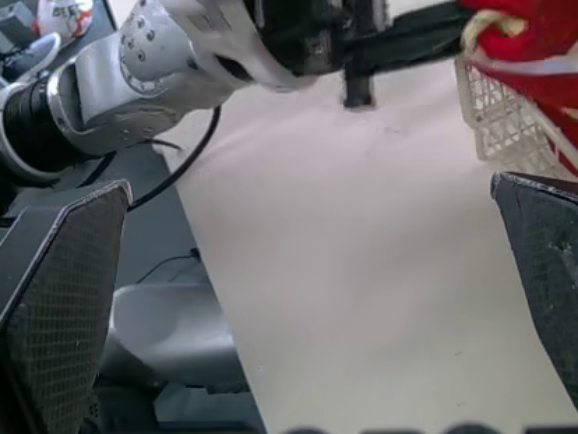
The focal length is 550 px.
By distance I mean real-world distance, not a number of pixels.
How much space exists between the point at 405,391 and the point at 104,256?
216 millimetres

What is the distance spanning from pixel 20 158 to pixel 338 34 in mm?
228

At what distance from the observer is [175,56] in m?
0.27

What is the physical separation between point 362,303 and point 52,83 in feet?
0.72

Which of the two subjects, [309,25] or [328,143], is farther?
[328,143]

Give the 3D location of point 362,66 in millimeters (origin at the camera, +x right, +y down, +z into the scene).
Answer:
(31, -63, 224)

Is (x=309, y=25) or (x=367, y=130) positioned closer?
(x=309, y=25)

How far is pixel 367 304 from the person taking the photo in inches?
11.79

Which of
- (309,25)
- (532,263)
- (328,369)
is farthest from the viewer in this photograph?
(328,369)

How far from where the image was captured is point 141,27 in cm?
26.7

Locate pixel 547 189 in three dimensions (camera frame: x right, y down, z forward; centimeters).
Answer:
(4.1, -0.4, 8.6)

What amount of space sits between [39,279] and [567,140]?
0.703 feet

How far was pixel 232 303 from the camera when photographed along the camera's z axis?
0.33 m

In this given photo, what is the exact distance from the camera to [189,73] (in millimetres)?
269

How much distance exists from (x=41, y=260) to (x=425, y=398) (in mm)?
236

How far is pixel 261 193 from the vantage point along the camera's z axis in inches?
14.00

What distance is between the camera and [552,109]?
8.36 inches

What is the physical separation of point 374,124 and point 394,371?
6.03 inches

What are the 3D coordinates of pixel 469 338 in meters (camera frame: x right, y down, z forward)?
(0.089, 0.059, 0.274)

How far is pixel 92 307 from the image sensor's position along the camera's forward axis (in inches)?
3.39

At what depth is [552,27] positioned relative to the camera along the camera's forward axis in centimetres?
16.3

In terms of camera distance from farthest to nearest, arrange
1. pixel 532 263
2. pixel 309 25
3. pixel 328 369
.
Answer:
pixel 328 369, pixel 309 25, pixel 532 263

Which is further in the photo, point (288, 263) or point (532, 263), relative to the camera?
point (288, 263)
